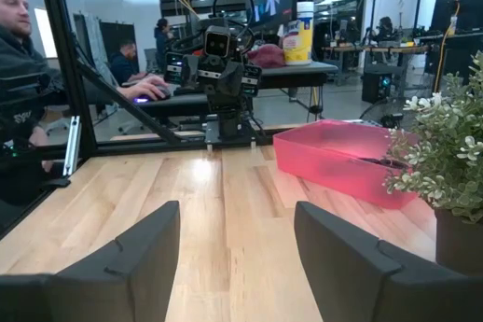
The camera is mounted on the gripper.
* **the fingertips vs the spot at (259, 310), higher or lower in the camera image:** Higher.
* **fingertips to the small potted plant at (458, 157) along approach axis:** 12.3 centimeters.
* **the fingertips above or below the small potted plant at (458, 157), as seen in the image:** Below.
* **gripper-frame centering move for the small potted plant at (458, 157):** Right by 18.0 centimeters, then down by 2.2 centimeters.
